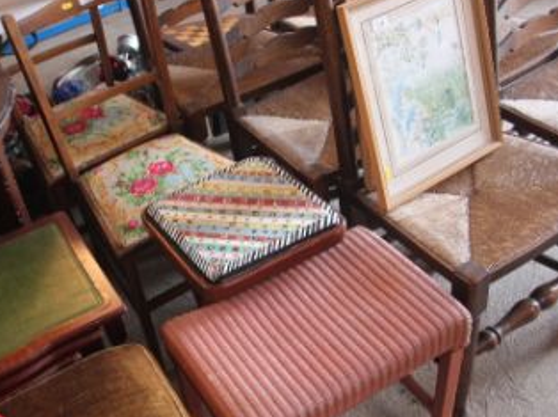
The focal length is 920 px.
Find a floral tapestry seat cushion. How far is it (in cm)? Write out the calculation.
Location: (144, 183)
Edge pixels: (96, 215), (201, 146)
Apparent size = √((201 − 96)² + (215 − 146)²) = 126 px
True size ≈ 27.7 cm
Distance from the camera = focal length × true size / apparent size = 920 × 27.7 / 126 = 202.3 cm
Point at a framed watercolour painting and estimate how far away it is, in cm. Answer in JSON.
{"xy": [420, 75], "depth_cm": 174.2}
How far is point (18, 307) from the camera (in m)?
1.743
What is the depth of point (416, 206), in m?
1.778
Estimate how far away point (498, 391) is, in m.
1.932
